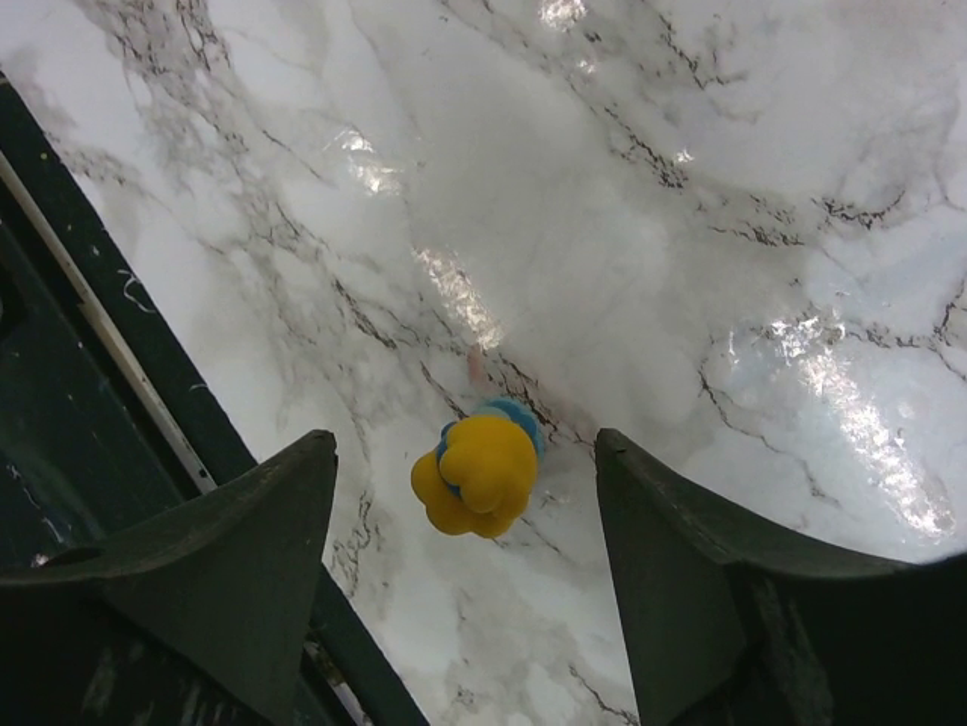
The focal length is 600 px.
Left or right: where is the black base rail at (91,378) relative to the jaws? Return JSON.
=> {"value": "left"}
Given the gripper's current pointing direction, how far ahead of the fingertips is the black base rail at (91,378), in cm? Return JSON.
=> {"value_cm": 6.7}
